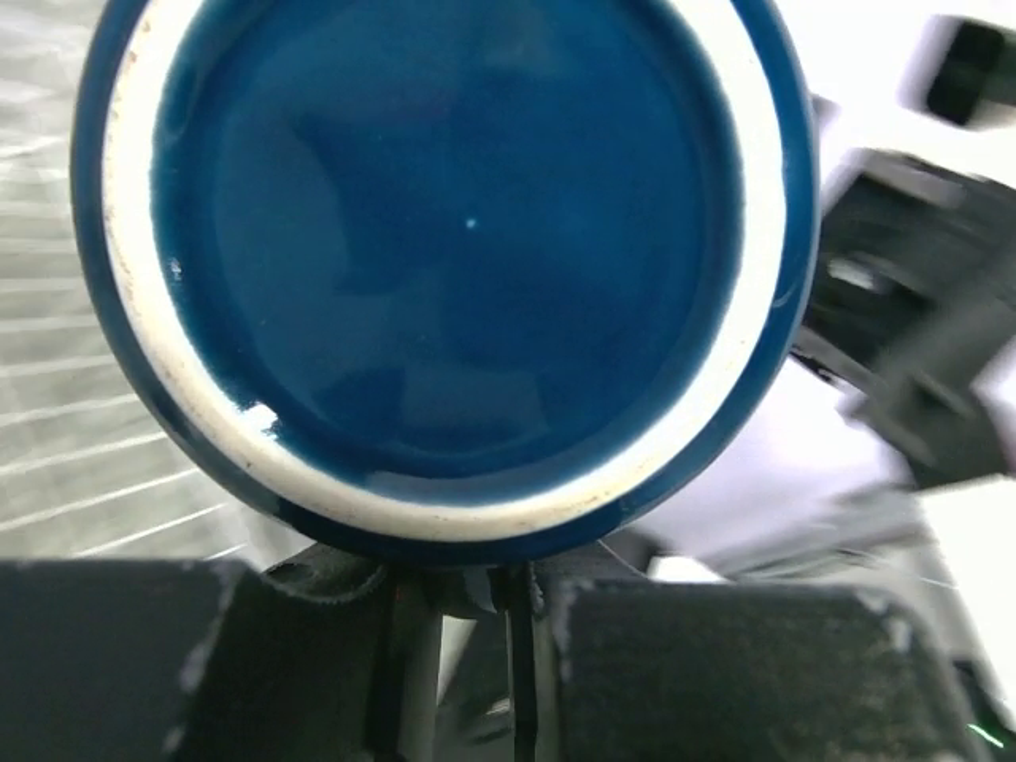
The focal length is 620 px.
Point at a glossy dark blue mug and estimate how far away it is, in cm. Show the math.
Location: (450, 270)
Edges: (89, 282), (808, 282)
Apparent size = 808 − 89 = 719 px
Physical size ≈ 9.2 cm
Distance from the camera = focal length × physical size / apparent size = 620 × 9.2 / 719 = 7.9 cm
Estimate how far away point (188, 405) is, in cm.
8.0
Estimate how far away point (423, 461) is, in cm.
8.5
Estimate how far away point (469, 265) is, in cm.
8.3
